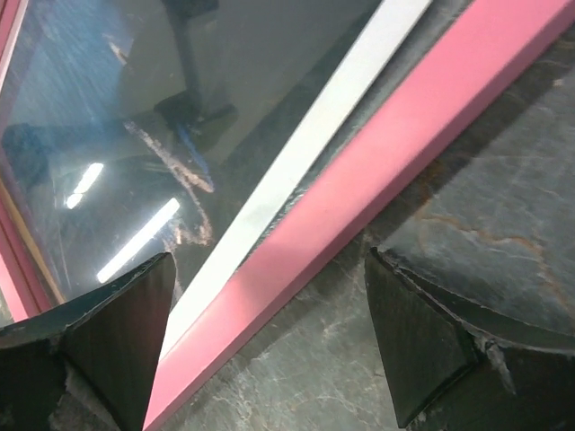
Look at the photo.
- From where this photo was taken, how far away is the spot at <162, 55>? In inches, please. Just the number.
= 8.3
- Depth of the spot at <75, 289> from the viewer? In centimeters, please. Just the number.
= 26.4
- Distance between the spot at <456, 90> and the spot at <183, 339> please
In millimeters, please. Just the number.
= 155
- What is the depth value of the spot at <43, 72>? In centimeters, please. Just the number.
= 28.0
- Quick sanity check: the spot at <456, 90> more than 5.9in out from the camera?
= no
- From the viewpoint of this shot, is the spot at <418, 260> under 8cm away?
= no
